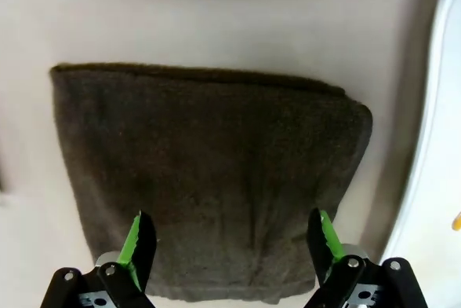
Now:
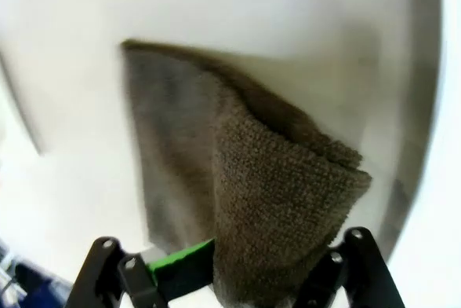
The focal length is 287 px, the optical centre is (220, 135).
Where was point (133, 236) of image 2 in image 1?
hidden
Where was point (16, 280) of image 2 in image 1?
out of view
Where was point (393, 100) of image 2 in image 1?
[376, 136]
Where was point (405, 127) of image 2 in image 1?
[385, 159]
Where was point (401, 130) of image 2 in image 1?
[382, 162]
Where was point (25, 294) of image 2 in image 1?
out of view
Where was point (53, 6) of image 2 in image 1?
[30, 29]
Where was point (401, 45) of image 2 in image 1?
[386, 87]
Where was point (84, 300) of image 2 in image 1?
on the gripper
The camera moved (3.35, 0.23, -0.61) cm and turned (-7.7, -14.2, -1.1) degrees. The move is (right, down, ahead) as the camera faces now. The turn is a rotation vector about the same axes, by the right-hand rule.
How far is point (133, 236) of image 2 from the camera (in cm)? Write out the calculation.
Match in image 1: hidden, so can't triangulate
Depth by eye ≈ 25.9 cm
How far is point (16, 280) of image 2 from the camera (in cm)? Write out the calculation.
Match in image 1: out of view, so can't triangulate
Depth by eye ≈ 149.2 cm
